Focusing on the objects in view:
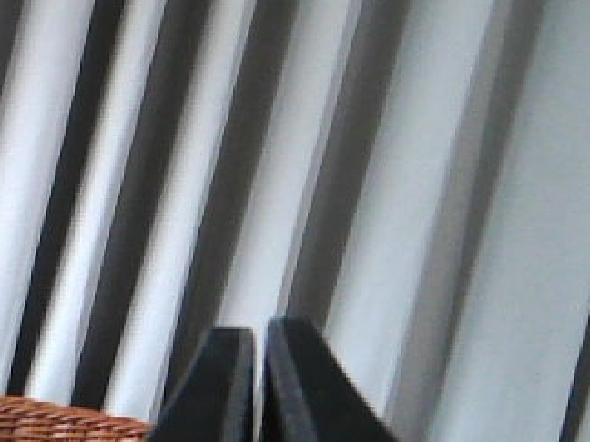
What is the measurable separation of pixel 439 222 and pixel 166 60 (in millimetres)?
296

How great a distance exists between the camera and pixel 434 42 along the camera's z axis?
2.703ft

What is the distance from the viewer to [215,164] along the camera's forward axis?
81.3 cm

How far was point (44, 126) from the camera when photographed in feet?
2.547

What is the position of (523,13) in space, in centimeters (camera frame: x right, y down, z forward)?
(22.2, -20.1, 86.2)

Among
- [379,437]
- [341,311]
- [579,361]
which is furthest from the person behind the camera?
[579,361]

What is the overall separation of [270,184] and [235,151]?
0.046 metres

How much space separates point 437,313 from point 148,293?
28.6 cm

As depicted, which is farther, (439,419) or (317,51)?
(439,419)

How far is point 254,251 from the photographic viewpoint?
2.729 feet

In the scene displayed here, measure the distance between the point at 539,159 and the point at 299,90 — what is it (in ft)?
0.826

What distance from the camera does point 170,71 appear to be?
0.810 m

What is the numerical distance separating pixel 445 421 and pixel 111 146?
1.393ft

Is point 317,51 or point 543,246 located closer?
point 317,51

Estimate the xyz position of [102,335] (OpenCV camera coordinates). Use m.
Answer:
(-0.177, 0.105, 0.828)

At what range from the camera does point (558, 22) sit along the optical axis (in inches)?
34.00

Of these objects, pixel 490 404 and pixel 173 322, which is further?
pixel 490 404

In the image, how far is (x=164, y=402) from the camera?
2.762 feet

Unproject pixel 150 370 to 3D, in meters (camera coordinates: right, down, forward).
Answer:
(-0.132, 0.135, 0.822)

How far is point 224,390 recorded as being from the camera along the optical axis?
96 mm

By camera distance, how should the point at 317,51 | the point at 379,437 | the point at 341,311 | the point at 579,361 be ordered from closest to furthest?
the point at 379,437 < the point at 317,51 < the point at 341,311 < the point at 579,361

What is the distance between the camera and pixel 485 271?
0.893 metres

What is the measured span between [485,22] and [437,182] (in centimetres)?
15.3
